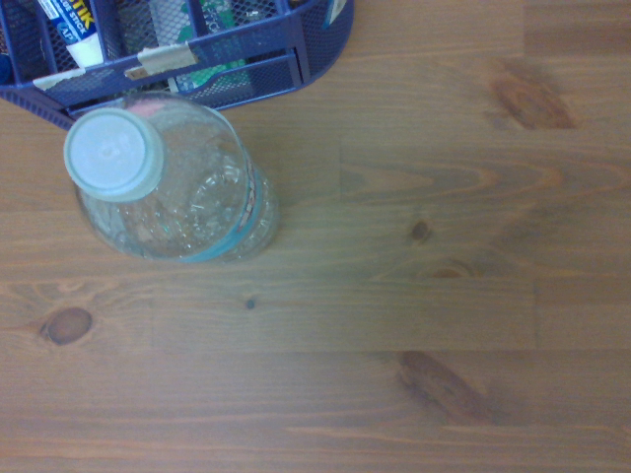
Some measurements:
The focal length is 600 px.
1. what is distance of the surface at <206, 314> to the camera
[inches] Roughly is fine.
14 in
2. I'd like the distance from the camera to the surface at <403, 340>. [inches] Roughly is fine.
14 in
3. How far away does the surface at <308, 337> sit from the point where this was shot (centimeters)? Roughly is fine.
37 cm
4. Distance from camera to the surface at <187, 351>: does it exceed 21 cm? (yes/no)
Yes
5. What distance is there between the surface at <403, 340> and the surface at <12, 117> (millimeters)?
279 mm
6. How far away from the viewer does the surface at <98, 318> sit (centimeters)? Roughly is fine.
37 cm
